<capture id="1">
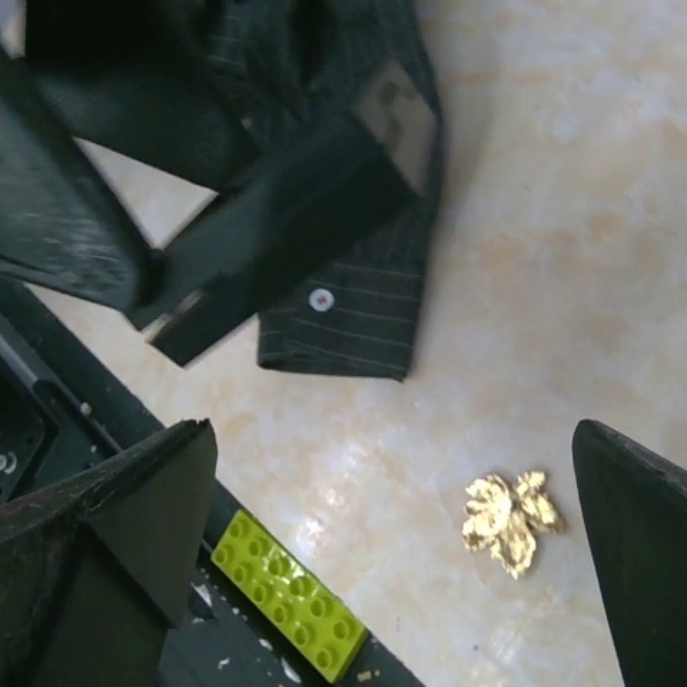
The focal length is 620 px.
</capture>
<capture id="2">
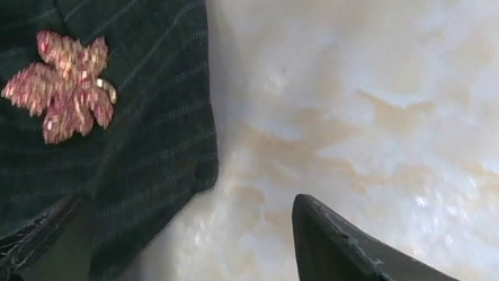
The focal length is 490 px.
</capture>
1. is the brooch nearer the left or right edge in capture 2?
left
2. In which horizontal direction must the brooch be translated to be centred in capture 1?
left
